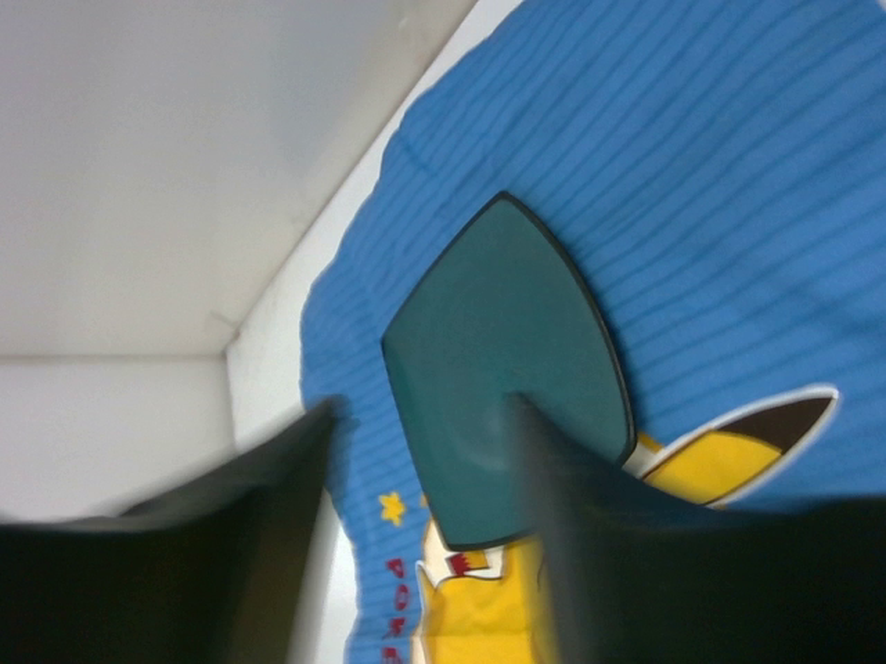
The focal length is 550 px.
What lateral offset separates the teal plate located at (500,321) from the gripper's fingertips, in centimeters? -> It comes to 3.9 cm to the right.
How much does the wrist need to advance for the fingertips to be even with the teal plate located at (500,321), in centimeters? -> Around 13.8 cm to go.
